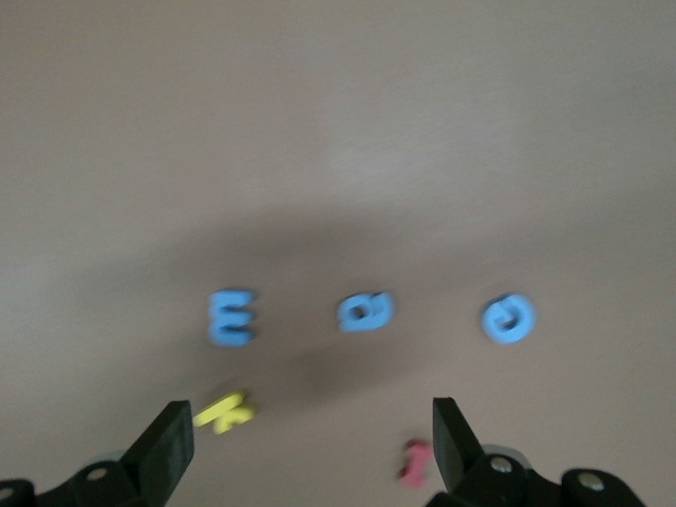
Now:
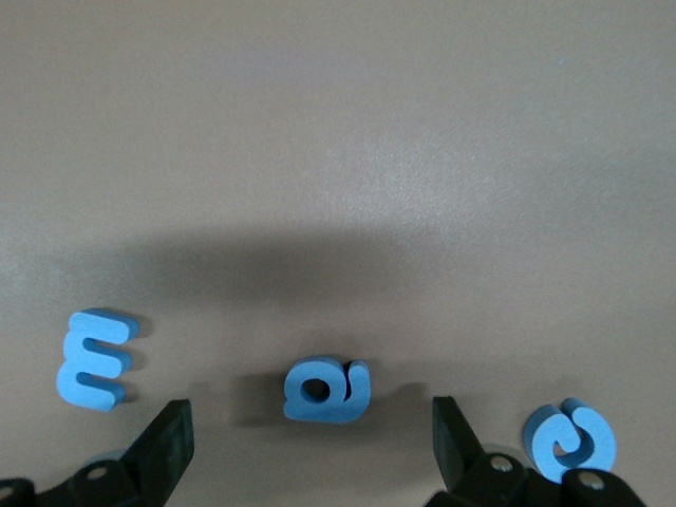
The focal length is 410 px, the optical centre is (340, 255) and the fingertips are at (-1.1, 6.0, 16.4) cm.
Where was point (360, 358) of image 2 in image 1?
[382, 290]
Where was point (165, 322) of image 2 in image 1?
[267, 288]
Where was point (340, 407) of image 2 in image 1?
[374, 319]
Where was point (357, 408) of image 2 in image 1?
[384, 318]
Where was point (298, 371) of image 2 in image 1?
[346, 303]
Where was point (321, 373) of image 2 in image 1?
[360, 302]
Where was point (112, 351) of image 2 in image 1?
[238, 311]
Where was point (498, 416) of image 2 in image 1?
[463, 308]
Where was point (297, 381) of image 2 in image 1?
[346, 309]
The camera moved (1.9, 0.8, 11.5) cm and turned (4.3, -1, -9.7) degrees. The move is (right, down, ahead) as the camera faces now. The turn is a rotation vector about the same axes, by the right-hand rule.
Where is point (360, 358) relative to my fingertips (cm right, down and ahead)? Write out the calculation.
In image 1: (382, 290)
Lens distortion: small
Without the rotation = (382, 290) rotated by (-4.3, 1, 9.7) degrees = (380, 328)
Disparity in y = 328 − 358 = -30 px
Pixels from centre = 328 − 255 = 73 px
Depth = (focal length × move down − pixels from centre × move ahead) / disparity = (410 × 0.8 − 73 × 11.5) / (-30) = (328 − 839.5) / (-30) = -511.5 / (-30) = 17.1 cm
Right of the camera = (x − centre x) × depth / focal length = (360 − 340) × 17.1 / 410 = 0.8 cm
Down from the camera = (y − centre y) × depth / focal length = (358 − 255) × 17.1 / 410 = 4.3 cm
From the fingertips = (right, down, depth) − fingertips = (0.8, 4.3, 17.1) − (-1.1, 6.0, 16.4) = (1.9, -1.7, 0.7) cm
Between the fingers? maybe
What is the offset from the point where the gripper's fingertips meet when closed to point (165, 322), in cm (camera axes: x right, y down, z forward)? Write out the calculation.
In image 1: (267, 288)
Lens distortion: small
Without the rotation = (267, 288) rotated by (-4.3, 1, 9.7) degrees = (267, 307)
Disparity in x = 267 − 165 = 102 px
Pixels from centre = 267 − 340 = -73 px
Depth = (focal length × move right − pixels from centre × move ahead) / disparity = (410 × 1.9 − (-73) × 11.5) / 102 = (779 − (-839.5)) / 102 = 1618.5 / 102 = 15.9 cm
Right of the camera = (x − centre x) × depth / focal length = (165 − 340) × 15.9 / 410 = -6.8 cm
Down from the camera = (y − centre y) × depth / focal length = (322 − 255) × 15.9 / 410 = 2.6 cm
From the fingertips = (right, down, depth) − fingertips = (-6.8, 2.6, 15.9) − (-1.1, 6.0, 16.4) = (-5.7, -3.4, -0.5) cm
Between the fingers? no
